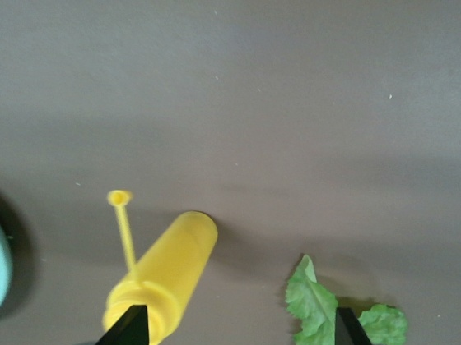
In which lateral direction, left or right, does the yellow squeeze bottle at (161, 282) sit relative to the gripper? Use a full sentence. To reach the yellow squeeze bottle at (161, 282), the hand has to go left.
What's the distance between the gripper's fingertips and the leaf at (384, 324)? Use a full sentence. Measured from the fingertips, the leaf at (384, 324) is 24 cm away.
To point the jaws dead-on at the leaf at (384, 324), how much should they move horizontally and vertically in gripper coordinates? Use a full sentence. The alignment correction needed for the leaf at (384, 324) in the tool frame is 14 cm right and 10 cm down.
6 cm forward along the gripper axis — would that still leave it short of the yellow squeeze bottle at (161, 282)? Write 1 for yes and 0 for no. 0
